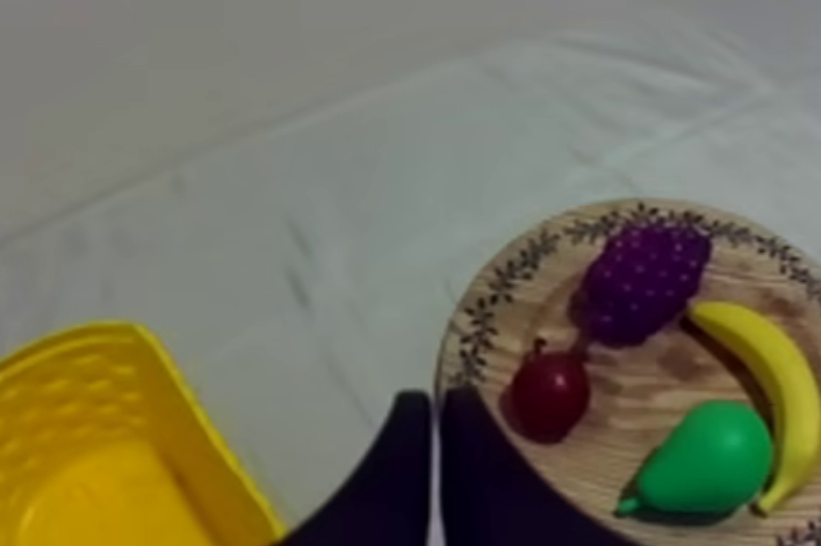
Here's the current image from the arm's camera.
Prompt: To put the red fruit at (550,387) at the image centre by sliding the object itself, should it move left or right?
Response: left

Prompt: Which way, left or right in the image, would the red fruit at (550,387) be shoved if the banana were pushed straight into it?
Response: left

